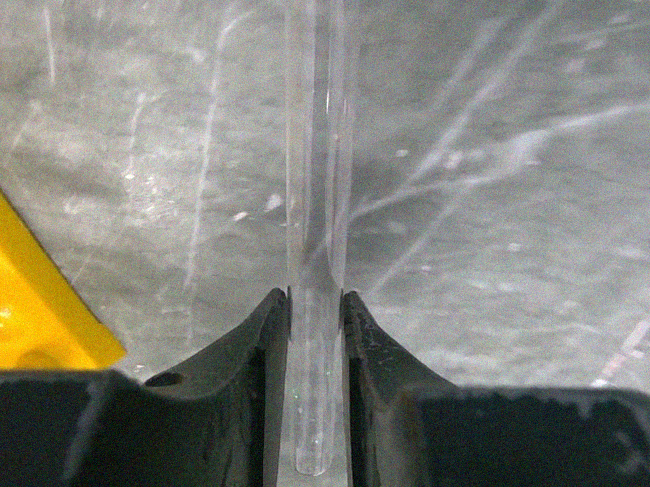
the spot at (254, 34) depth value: 5.3 inches.
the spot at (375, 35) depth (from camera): 5.5 inches.
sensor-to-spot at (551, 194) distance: 6.8 inches.
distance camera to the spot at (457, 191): 6.5 inches.
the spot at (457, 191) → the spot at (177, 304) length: 4.6 inches.
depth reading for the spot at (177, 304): 6.7 inches.
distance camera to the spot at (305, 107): 5.7 inches.
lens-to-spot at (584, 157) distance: 6.6 inches.
